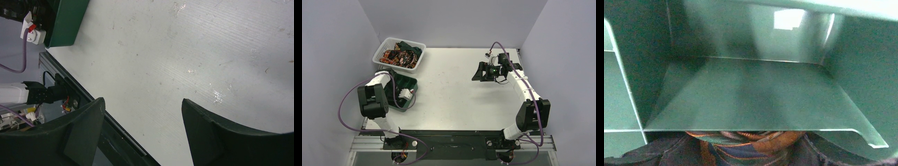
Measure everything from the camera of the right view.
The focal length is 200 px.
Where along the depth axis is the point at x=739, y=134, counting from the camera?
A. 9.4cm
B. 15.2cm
A.

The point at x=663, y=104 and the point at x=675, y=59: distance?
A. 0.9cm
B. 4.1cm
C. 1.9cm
B.

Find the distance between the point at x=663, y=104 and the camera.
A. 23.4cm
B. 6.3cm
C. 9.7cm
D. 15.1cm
C.

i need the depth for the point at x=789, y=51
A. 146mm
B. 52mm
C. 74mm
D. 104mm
A.

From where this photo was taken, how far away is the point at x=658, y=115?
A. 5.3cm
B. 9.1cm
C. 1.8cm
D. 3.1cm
B.

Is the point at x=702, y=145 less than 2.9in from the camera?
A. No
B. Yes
A.

